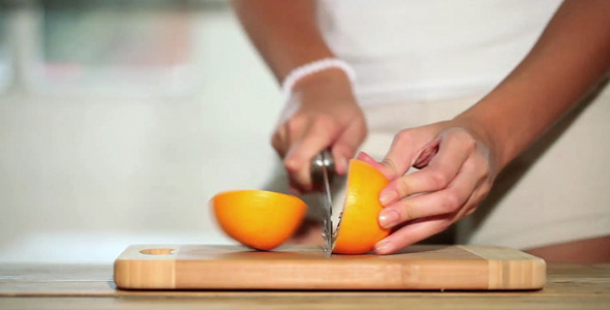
Input: i need the depth for the cut orange at column 258, row 216
Output: 96.8 cm
Input: i need the depth for the point at column 366, row 203
Output: 94.9 cm
Input: i need the depth for the bamboo cutting board at column 325, row 270
Output: 90.6 cm
Input: i need the depth for the knife at column 327, row 202
Output: 100.7 cm
Input: i need the depth for the point at column 437, row 166
Output: 98.1 cm
Input: i need the depth for the point at column 523, row 5
Output: 120.4 cm
Input: How long would a straight line from the bamboo cutting board at column 325, row 270 to the knife at column 327, row 202 be?
Output: 11.2 cm
